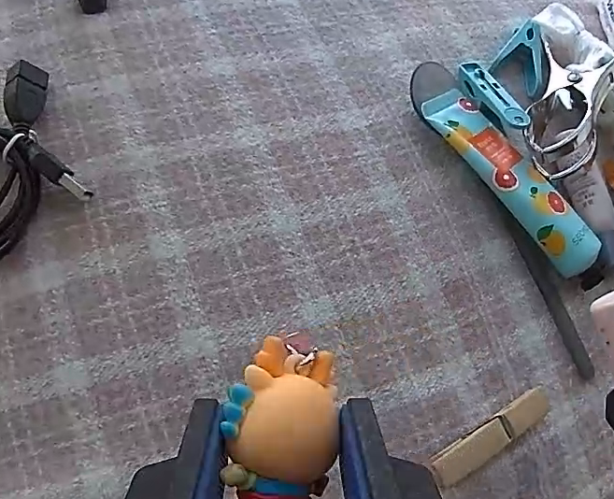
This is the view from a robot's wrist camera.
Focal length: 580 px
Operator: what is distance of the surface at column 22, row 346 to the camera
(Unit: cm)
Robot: 19.1 cm
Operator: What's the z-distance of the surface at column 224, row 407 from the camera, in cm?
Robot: 11.5 cm
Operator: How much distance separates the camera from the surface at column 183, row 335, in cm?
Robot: 20.6 cm
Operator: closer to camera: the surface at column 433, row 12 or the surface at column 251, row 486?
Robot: the surface at column 251, row 486
